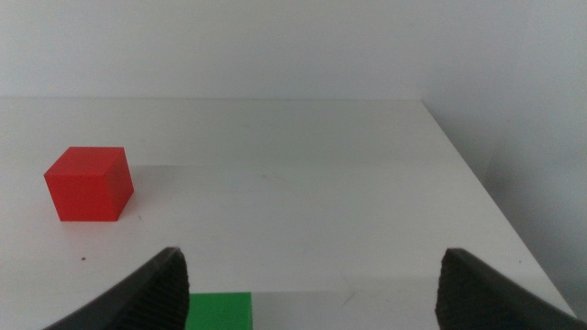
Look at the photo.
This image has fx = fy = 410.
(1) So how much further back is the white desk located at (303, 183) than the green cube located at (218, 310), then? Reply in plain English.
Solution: The additional distance from the camera to the white desk located at (303, 183), beyond the green cube located at (218, 310), is 204 mm.
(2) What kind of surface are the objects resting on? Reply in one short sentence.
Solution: They are resting on a plain, flat, pale grey or white surface.
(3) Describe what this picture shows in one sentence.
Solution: A gripper's two dark fingers reach in from the bottom of the view over a pale surface holding a red cube and a green block that is partly cut off by the bottom edge.
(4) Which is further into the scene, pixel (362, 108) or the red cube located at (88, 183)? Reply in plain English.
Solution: Checking pixel (362, 108) against the red cube located at (88, 183), the farther from the camera turns out to be pixel (362, 108).
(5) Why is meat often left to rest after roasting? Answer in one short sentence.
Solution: Resting helps the meat keep more of its juices when it is cut.
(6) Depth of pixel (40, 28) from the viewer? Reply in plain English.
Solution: Pixel (40, 28) lies at roughly 573 mm from the camera.
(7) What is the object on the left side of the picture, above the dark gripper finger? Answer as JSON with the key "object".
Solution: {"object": "red cube"}
